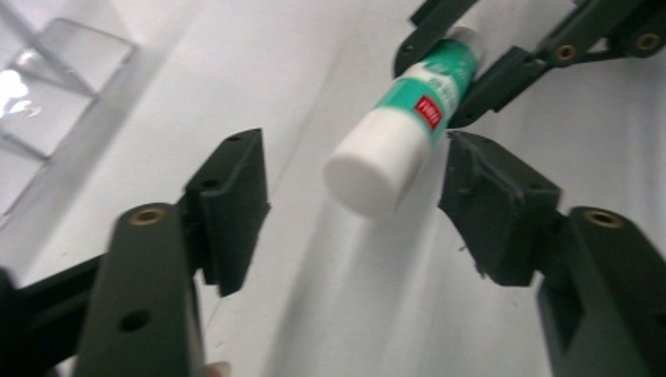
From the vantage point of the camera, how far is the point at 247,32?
21.0cm

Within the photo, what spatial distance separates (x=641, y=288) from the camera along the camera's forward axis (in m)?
0.06

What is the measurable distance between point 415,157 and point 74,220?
0.16 m

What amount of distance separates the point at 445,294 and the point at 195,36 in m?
0.20

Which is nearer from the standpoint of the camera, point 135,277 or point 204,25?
point 135,277

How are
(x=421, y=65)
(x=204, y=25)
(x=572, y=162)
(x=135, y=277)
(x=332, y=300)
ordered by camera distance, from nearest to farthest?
(x=135, y=277), (x=421, y=65), (x=332, y=300), (x=572, y=162), (x=204, y=25)

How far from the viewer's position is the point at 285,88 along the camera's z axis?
0.20m

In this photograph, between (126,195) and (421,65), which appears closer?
(421,65)

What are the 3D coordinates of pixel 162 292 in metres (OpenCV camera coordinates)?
(-0.029, 0.018, 0.057)

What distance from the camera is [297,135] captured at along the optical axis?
185mm

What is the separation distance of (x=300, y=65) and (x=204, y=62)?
0.185 feet

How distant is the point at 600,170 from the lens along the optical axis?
186mm

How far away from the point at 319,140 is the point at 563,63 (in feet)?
0.36

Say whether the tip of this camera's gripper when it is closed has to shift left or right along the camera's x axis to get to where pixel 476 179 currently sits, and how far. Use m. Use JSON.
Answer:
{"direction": "right", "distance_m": 0.034}

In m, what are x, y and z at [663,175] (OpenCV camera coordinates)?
(0.182, -0.008, 0.187)

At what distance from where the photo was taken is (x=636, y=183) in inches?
7.26

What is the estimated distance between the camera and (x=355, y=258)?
16.1 cm

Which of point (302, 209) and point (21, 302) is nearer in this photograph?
point (21, 302)

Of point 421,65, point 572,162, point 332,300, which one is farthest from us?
point 572,162

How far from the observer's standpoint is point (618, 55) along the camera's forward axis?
11.8 cm

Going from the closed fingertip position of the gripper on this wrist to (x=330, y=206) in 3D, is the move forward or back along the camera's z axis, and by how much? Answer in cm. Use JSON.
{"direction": "forward", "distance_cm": 6.3}

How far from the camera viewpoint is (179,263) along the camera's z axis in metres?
0.06

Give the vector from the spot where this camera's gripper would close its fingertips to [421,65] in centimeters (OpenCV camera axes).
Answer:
(2.9, -4.2, 2.1)

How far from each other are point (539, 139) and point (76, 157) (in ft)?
0.82

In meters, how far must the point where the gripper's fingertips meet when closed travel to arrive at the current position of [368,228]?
0.07

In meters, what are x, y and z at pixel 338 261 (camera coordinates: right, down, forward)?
(0.002, 0.034, 0.161)

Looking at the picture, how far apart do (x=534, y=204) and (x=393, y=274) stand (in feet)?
0.31
